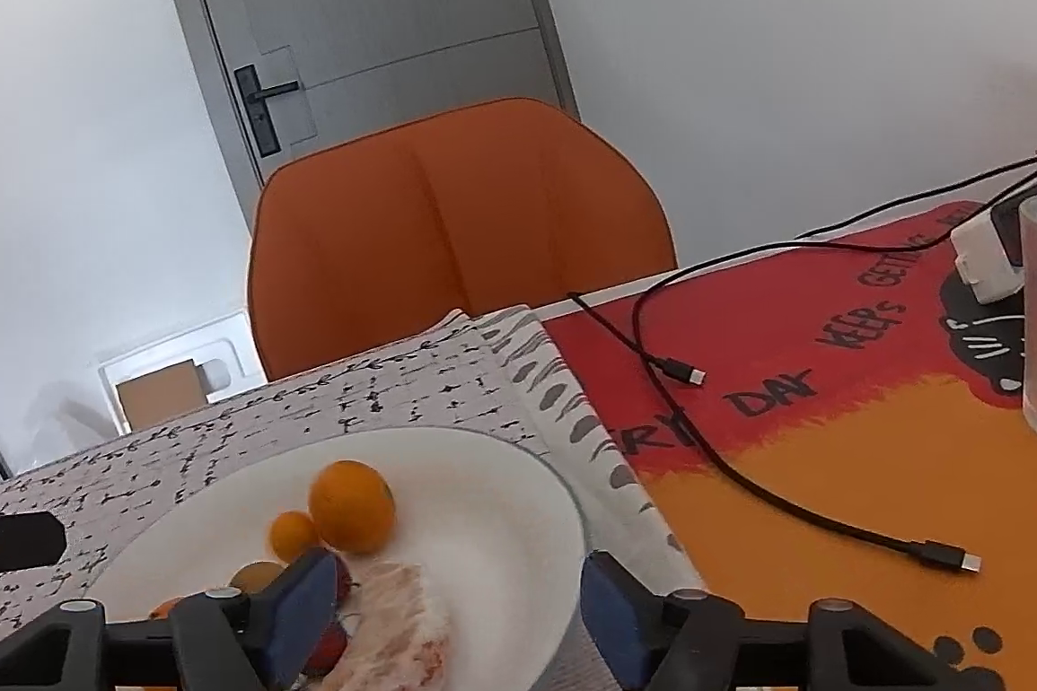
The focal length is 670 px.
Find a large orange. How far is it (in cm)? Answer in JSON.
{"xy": [353, 504], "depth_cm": 26.1}
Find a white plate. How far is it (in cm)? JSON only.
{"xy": [492, 524], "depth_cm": 24.7}
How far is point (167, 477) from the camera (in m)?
0.404
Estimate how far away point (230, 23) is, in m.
1.377
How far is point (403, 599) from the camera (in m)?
0.223
